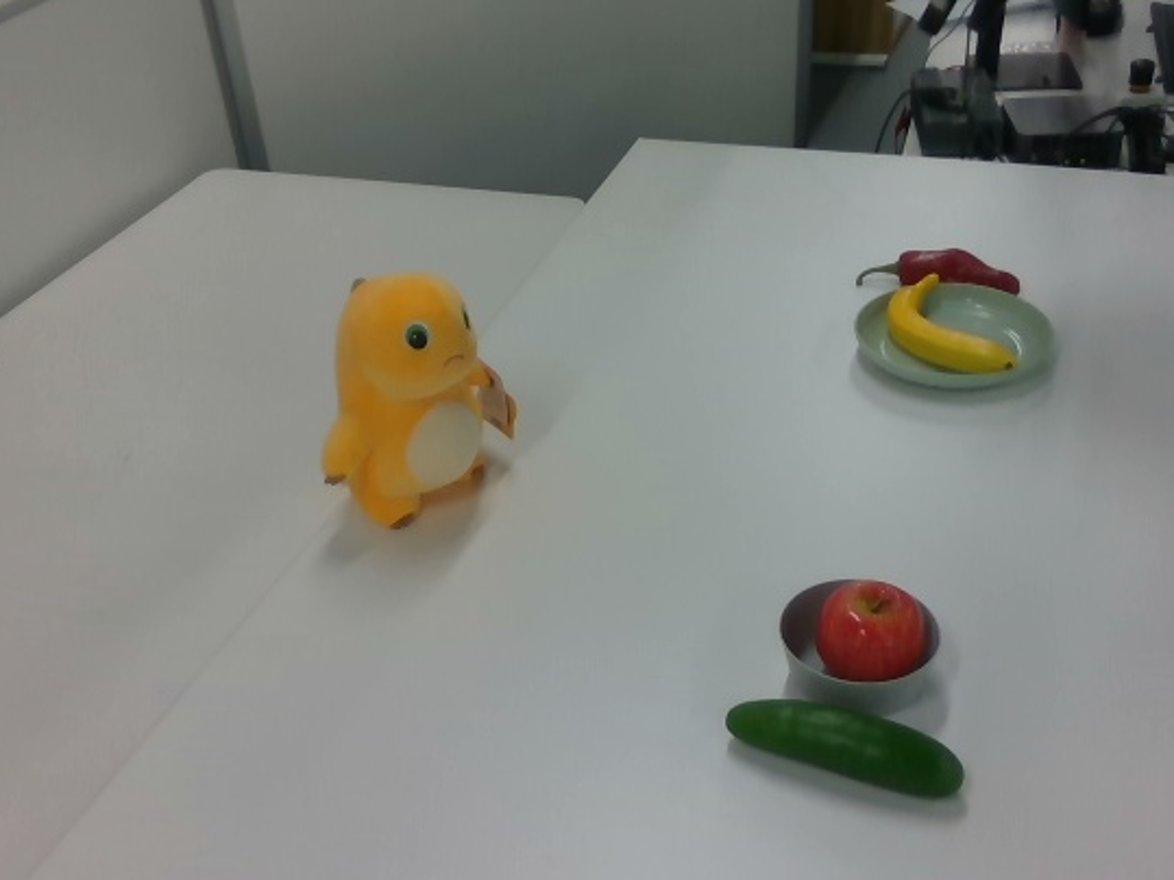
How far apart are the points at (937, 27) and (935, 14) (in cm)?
1.3
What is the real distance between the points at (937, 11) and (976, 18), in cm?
10.1
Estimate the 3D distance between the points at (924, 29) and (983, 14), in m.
0.094
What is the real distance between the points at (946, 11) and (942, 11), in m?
0.005
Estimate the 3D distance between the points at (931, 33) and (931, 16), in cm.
1.7
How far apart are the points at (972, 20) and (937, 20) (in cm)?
9.7
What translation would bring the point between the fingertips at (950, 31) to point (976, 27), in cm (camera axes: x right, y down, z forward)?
3.3, -1.3, 2.6
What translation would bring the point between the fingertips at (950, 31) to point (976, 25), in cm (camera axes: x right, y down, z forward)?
3.3, -1.5, 2.6
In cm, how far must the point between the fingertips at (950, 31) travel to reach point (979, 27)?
4.5
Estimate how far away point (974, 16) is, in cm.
130.3
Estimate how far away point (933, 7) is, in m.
1.226
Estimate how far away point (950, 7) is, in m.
1.222
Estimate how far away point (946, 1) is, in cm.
121.6
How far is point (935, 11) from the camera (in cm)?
122.6
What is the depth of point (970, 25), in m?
1.309
